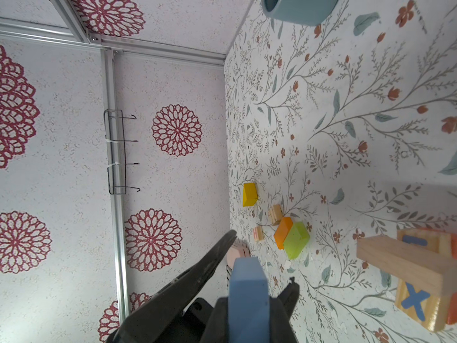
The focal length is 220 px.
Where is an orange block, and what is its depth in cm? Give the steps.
Position in the image: (283, 232)
Edges: (277, 246), (288, 216)
Size in the image = sqrt((288 - 277)^2 + (246 - 216)^2) = 32 px
Actual size ≈ 6.1 cm
Depth = focal length * actual size / size in the image = 220 * 6.1 / 32 = 41.9 cm
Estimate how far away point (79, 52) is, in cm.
65.2
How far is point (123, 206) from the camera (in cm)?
71.6
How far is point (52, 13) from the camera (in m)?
0.56
